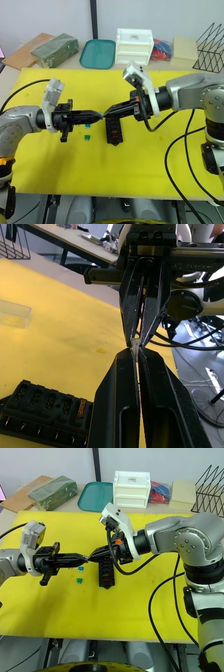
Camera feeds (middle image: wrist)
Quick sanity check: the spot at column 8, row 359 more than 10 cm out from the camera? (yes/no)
Yes.
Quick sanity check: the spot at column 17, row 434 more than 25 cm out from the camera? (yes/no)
No.
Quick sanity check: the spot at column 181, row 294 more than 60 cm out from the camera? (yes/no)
No.
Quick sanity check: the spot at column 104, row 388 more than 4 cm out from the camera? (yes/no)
Yes.
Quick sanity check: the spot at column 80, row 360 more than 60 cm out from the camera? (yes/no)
No.
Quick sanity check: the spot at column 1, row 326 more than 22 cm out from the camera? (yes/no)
Yes.
